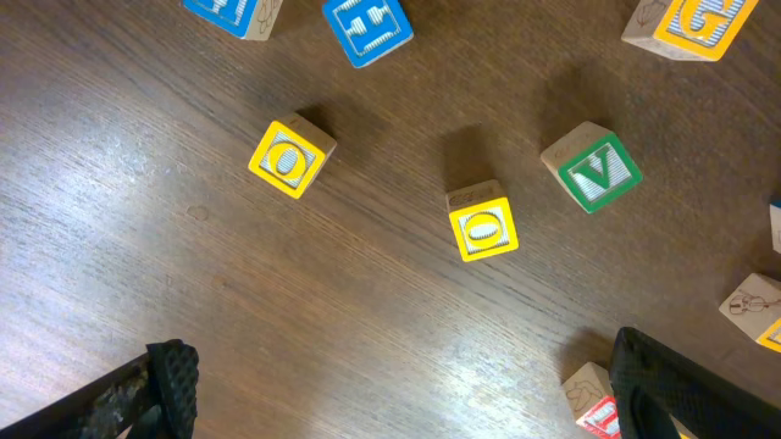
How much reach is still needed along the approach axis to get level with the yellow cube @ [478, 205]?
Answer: About 111 millimeters along the axis.
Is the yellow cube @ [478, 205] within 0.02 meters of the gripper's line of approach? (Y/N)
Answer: N.
